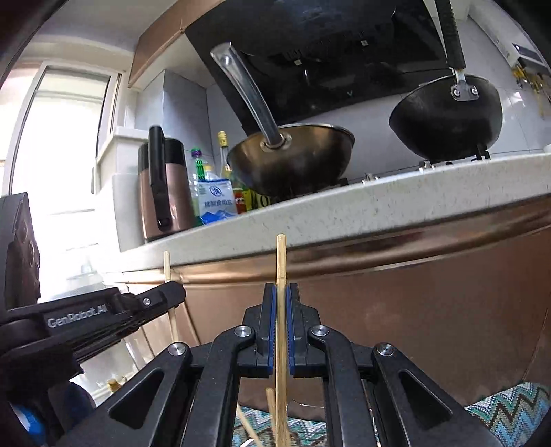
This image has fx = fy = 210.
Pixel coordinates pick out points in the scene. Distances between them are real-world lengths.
The distance separating the spot at (x=306, y=141) and the spot at (x=302, y=406) is roughly 47.5 centimetres.
The distance separating the spot at (x=273, y=96) and the spot at (x=433, y=228) is roughly 75.4 centimetres.
The distance separating the spot at (x=258, y=86) and the spot at (x=384, y=95) is roughly 47.4 centimetres.
Depth-wise, the spot at (x=258, y=86) exceeds the spot at (x=433, y=228) by 49.8 centimetres.
The camera sees the spot at (x=384, y=95) at a depth of 59.3 centimetres.
